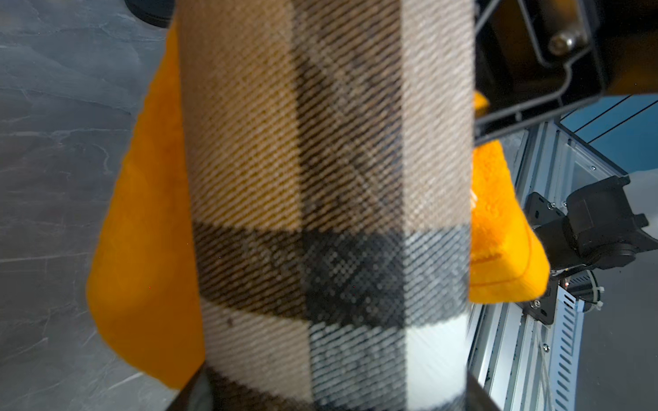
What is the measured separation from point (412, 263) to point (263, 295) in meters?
0.032

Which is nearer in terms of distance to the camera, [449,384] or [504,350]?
[449,384]

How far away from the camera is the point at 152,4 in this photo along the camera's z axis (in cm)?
41.1

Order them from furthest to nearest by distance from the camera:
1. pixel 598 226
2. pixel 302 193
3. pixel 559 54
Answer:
pixel 598 226
pixel 559 54
pixel 302 193

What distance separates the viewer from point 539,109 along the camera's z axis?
0.354 feet

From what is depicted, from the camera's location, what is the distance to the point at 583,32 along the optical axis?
0.095 m

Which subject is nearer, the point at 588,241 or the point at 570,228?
the point at 588,241

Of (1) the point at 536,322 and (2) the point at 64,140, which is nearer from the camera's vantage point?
(2) the point at 64,140

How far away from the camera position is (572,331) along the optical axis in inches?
16.78

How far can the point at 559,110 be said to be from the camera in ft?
0.350

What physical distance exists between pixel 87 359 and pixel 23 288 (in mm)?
83

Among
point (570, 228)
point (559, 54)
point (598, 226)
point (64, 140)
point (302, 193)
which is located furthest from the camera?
point (570, 228)

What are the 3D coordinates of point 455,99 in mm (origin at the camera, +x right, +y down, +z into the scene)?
(25, -20, 58)

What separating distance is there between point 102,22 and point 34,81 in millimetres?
117

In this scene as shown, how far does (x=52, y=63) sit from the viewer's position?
0.353m

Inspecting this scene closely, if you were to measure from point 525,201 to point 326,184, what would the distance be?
0.549 metres

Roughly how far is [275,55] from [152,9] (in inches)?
19.08

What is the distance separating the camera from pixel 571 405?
1.251ft

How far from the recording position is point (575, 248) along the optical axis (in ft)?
1.295

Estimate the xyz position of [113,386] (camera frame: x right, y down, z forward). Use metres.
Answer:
(-0.181, 0.141, 0.264)

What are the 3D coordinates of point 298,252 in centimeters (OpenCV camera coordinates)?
(-0.6, 0.9, 6.3)

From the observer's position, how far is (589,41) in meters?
0.096
